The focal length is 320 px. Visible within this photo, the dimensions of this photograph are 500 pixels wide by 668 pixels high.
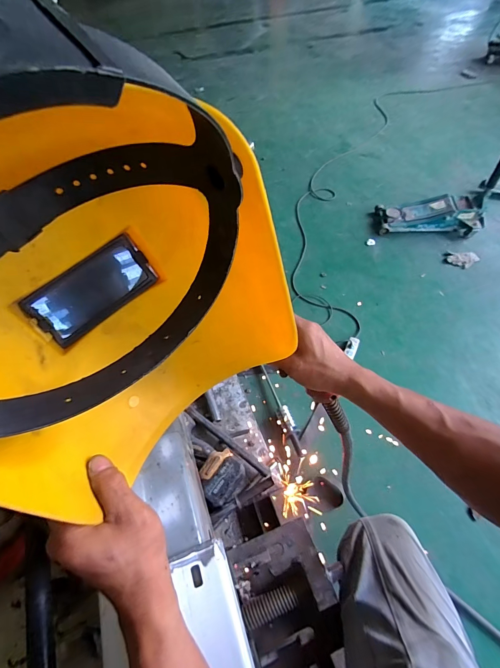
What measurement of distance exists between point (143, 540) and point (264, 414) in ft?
4.09

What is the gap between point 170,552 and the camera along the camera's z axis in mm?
362

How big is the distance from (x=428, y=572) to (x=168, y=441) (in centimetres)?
41.9

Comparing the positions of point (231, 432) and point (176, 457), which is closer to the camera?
point (176, 457)

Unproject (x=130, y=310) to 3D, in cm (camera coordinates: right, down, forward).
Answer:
(-11.8, -2.3, 31.7)

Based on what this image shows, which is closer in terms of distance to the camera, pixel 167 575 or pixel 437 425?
pixel 167 575

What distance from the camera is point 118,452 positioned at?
31.7cm

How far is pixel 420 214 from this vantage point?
2.21 meters

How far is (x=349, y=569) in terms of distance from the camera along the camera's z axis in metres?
0.47

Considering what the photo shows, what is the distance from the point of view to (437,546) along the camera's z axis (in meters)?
1.18

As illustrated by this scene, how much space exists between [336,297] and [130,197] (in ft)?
5.64

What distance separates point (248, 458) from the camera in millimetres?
826

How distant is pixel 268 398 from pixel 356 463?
45.4cm

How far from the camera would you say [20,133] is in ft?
0.71

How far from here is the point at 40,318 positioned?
28.0 centimetres

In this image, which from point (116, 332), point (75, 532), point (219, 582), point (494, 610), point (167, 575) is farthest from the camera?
point (494, 610)

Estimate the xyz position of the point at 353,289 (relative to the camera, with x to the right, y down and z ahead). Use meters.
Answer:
(0.604, -0.257, 1.877)

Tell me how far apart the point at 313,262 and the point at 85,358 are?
6.136 feet

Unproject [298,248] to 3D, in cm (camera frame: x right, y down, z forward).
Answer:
(31.5, -55.8, 209.8)

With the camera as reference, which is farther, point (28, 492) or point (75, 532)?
point (75, 532)

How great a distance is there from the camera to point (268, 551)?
529 millimetres

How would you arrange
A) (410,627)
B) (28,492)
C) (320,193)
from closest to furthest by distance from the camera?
(28,492) → (410,627) → (320,193)

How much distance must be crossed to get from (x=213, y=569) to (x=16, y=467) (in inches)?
9.79
